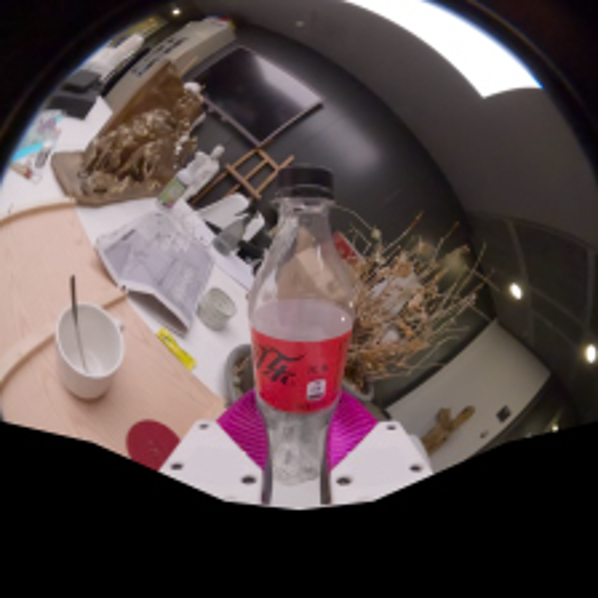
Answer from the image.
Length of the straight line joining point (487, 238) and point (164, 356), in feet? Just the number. 10.3
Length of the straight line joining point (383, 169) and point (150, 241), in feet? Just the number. 7.8
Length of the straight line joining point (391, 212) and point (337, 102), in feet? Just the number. 4.5
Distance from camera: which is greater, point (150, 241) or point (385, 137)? point (385, 137)
